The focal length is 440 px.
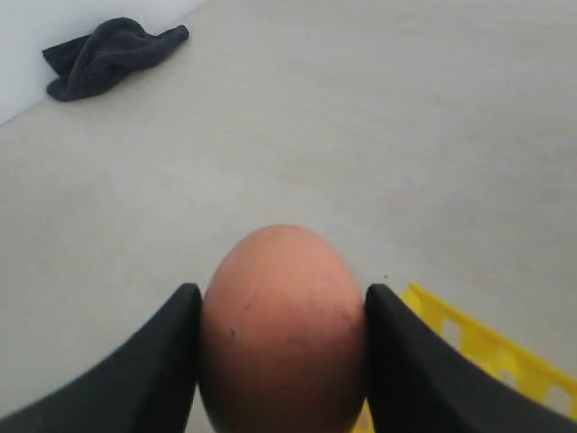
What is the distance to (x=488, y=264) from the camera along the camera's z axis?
25.9 cm

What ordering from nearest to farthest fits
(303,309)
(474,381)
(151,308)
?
(474,381) < (303,309) < (151,308)

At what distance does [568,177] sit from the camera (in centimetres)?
28.8

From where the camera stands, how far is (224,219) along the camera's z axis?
35.6cm

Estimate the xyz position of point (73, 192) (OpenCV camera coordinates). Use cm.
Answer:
(-21.7, -0.5, 45.4)

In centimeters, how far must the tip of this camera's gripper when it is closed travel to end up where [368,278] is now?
16.4

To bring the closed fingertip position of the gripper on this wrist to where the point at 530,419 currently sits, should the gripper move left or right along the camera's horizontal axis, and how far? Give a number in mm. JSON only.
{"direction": "right", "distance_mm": 36}

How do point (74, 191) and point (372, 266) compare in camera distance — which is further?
point (74, 191)

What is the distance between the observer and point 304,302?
10.0 centimetres

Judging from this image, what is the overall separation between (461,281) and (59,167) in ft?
1.443

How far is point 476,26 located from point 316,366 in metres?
0.468

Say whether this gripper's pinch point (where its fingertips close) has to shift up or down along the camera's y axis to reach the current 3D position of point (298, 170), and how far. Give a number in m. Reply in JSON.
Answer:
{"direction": "up", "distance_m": 0.055}

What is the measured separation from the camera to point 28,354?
30.8 cm

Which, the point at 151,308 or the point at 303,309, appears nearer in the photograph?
the point at 303,309

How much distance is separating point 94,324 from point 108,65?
413 mm

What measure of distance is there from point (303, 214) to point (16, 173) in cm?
37.9

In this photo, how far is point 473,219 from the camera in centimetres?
28.5

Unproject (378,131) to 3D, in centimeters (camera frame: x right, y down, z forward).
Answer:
(7.8, -5.7, 38.4)

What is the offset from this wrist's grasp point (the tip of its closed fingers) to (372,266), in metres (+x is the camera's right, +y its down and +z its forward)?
(0.054, 0.011, 0.161)

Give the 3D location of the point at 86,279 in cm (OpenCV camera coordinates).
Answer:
(-15.8, 6.4, 35.1)

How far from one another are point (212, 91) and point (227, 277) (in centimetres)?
45.9

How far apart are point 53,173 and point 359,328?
1.584ft

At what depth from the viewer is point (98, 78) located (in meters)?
0.612

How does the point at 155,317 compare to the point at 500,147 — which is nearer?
the point at 155,317

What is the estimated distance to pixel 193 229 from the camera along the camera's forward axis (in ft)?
1.175

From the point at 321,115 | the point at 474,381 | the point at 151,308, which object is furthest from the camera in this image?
the point at 321,115

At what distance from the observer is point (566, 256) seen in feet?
0.817
